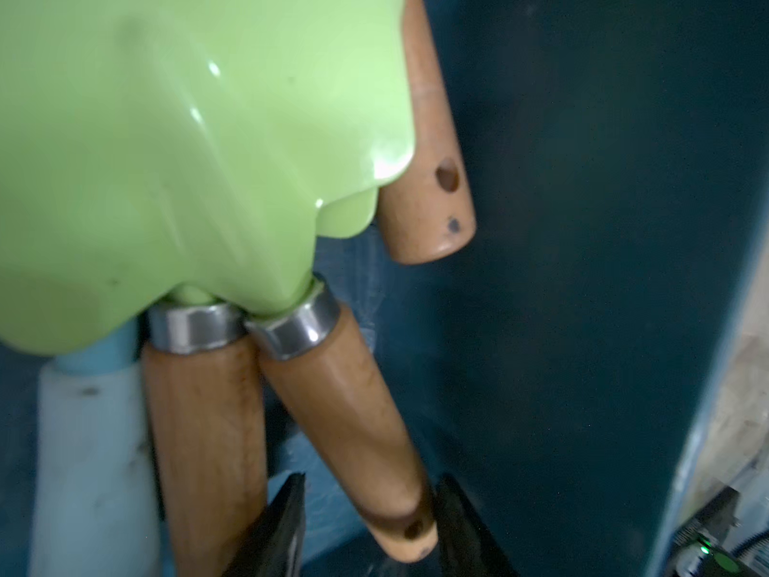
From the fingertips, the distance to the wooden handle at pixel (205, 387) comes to 56mm.
